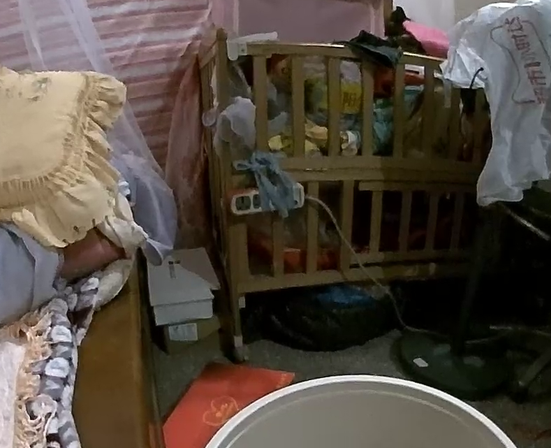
1. Which one is more in the foreground, pixel (368, 442) or pixel (528, 428)? Tell me briefly.
Should be pixel (368, 442).
2. Please tell me the depth of the wooden crib at (350, 166) as seen from the camera. Give it in centimetres. Tell me briefly.
Roughly 106.9 cm from the viewpoint.
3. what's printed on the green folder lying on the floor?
it's red, not green, with a gold design
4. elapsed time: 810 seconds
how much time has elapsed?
810 seconds
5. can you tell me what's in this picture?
a cluttered bedroom with a wooden crib full of stuff, a bed with a ruffled pillow on the left, and a round white rim in the foreground.
